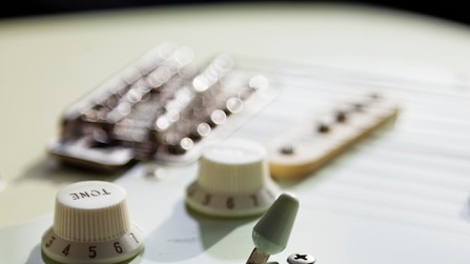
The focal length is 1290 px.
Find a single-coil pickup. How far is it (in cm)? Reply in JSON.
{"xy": [328, 135], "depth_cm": 39.3}
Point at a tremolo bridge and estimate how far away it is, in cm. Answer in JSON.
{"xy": [158, 110], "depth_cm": 39.8}
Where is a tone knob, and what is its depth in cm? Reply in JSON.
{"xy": [92, 226], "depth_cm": 31.8}
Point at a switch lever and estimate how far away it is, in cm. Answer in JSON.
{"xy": [272, 230], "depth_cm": 31.2}
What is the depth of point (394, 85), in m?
0.441
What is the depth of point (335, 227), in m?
0.343
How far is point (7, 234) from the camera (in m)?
0.335
